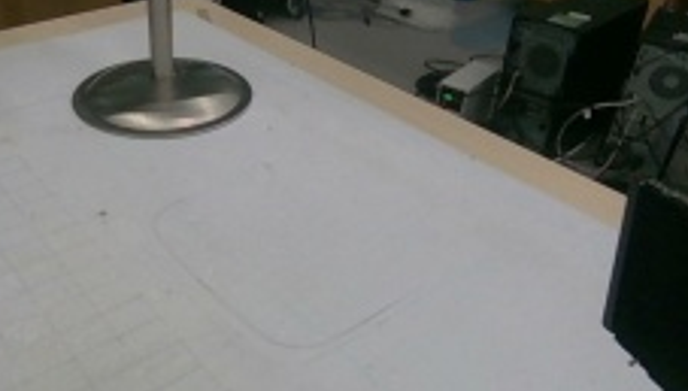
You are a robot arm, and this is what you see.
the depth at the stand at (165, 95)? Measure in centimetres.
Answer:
Somewhere near 51.4 centimetres.
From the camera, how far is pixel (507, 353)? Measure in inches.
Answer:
Pixel (507, 353) sits about 13.2 inches away.
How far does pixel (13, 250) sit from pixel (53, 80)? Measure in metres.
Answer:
Estimated: 0.238 metres.
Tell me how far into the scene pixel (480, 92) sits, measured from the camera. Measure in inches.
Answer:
Pixel (480, 92) sits about 74.2 inches away.
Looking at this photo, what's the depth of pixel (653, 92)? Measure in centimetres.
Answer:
The depth is 163.7 centimetres.
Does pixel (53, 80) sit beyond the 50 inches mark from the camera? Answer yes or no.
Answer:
No
